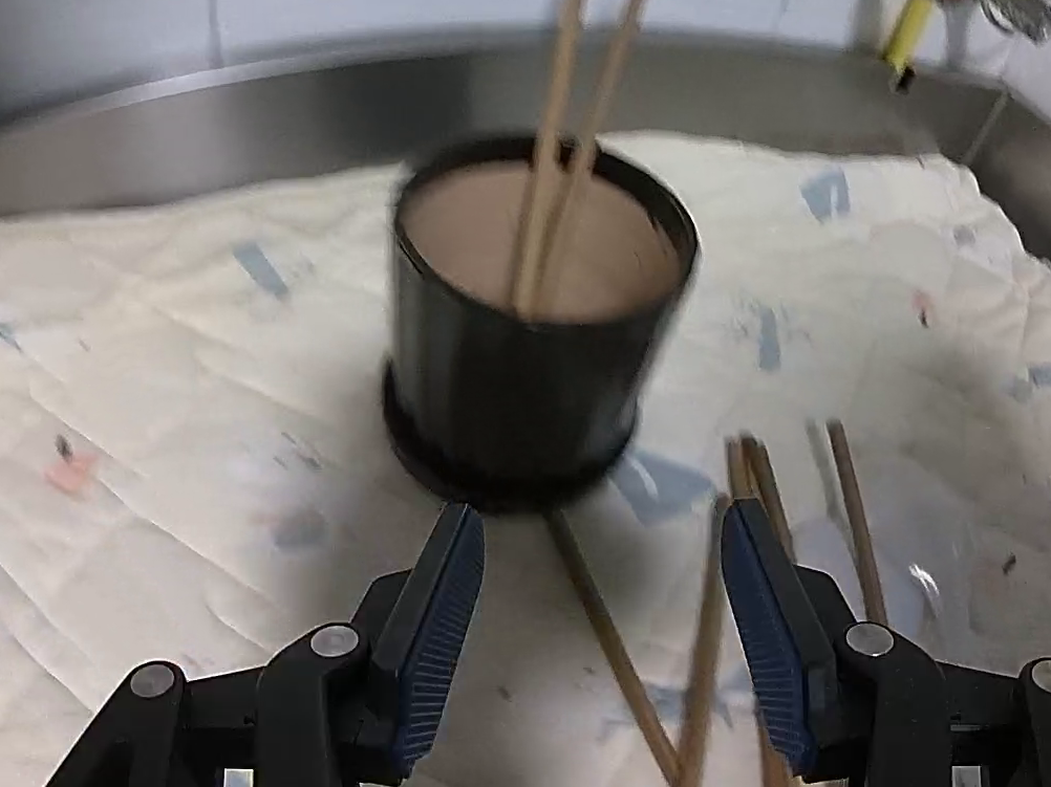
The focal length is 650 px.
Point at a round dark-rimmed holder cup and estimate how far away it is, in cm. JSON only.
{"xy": [503, 412], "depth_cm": 20.7}
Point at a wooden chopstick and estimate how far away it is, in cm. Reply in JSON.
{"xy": [544, 160], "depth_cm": 23.5}
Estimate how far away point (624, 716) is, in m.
0.207
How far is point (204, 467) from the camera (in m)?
0.228
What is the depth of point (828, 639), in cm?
7.7
